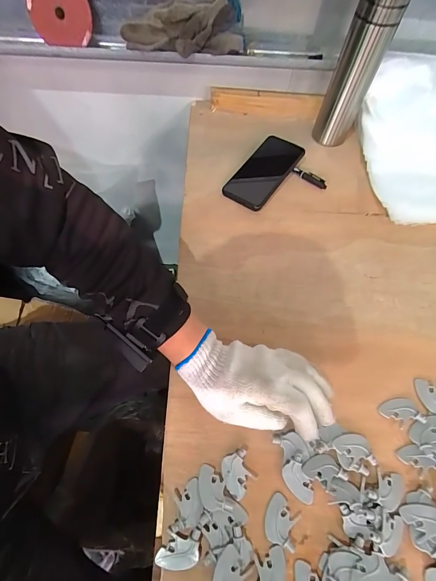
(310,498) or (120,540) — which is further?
(120,540)

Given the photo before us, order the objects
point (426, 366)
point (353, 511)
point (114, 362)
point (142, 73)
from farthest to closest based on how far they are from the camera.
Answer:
1. point (142, 73)
2. point (114, 362)
3. point (426, 366)
4. point (353, 511)

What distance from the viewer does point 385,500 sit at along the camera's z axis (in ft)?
1.017

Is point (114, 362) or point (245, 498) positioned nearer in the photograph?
point (245, 498)

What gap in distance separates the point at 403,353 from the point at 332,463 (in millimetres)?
180

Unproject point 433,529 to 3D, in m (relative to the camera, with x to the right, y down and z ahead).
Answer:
(0.216, 0.242, 0.296)

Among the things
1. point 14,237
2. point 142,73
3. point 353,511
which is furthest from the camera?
point 142,73

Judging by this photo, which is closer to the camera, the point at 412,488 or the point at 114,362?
the point at 412,488

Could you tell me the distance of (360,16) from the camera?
0.494 metres

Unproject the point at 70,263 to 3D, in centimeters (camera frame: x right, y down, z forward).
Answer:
(-13.4, -2.2, 26.7)

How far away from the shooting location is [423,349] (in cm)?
41.4

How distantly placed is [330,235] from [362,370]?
22.4 cm

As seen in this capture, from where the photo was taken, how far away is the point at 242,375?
30.5 centimetres

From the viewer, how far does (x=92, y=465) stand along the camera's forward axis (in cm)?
82.6

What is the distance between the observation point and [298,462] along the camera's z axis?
0.321 meters

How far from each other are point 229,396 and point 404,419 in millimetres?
225

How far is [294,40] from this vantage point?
623 millimetres

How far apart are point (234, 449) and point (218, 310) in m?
0.178

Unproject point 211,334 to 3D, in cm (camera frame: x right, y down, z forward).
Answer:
(-0.9, 5.4, 34.7)

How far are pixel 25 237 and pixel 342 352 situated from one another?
0.381 metres

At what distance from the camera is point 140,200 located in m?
0.907

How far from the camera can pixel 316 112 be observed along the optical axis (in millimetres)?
642

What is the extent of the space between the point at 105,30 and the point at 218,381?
0.650 m
